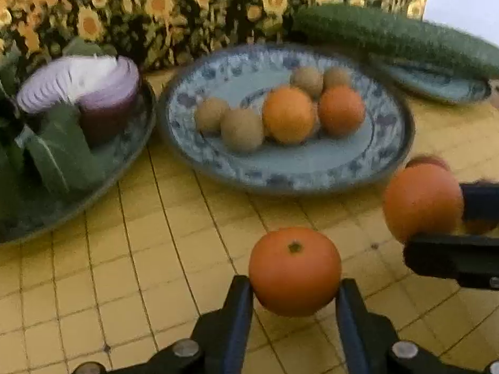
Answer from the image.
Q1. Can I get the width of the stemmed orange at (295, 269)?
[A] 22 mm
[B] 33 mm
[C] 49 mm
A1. [B]

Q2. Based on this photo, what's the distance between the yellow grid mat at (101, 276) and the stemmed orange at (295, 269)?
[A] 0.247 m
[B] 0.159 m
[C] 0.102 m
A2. [C]

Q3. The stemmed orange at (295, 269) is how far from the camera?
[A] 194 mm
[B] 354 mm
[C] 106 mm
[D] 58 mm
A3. [C]

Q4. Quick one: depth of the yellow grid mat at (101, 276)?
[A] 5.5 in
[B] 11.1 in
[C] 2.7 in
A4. [A]

